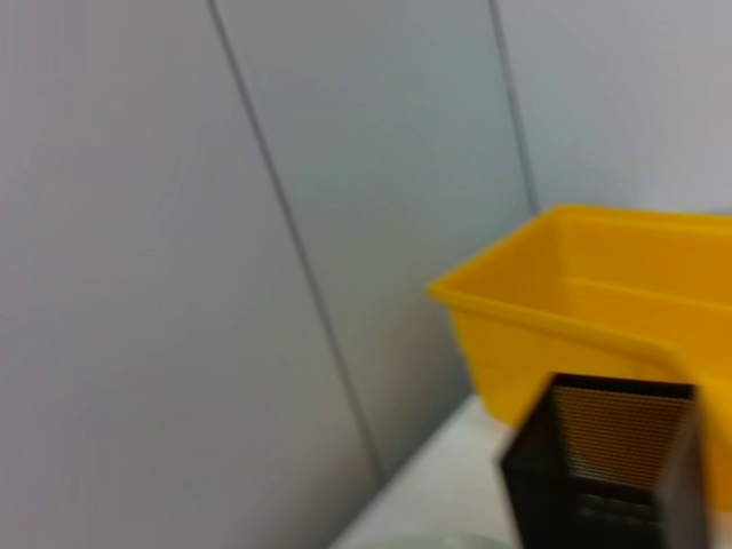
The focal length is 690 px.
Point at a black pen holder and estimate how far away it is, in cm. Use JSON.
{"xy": [606, 469], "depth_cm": 36.8}
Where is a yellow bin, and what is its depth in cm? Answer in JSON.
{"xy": [595, 332], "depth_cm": 37.0}
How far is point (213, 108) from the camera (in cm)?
40.9
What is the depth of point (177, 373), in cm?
39.0
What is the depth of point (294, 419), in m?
0.461
